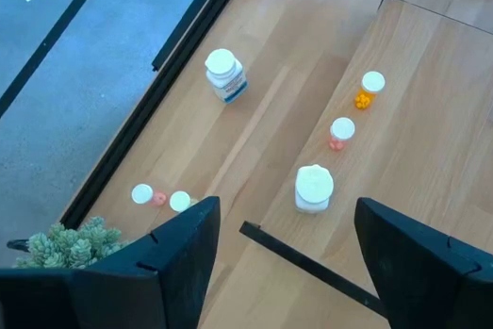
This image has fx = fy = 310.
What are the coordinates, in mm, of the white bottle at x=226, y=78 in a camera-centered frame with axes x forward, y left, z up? [432, 47, 119]
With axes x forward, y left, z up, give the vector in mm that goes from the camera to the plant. [340, 217, -97]
